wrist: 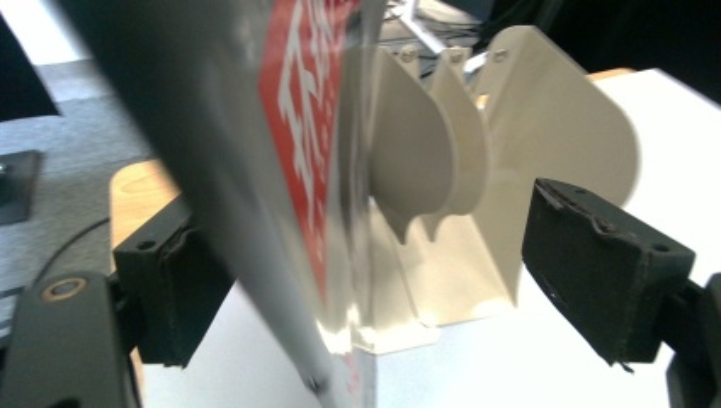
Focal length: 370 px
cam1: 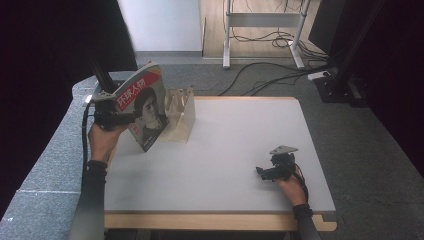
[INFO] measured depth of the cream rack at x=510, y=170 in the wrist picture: 290 mm.
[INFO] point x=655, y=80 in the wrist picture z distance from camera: 565 mm.
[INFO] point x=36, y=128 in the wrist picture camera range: 1292 mm.
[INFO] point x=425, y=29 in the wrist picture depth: 1992 mm.
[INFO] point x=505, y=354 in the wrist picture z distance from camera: 277 mm.
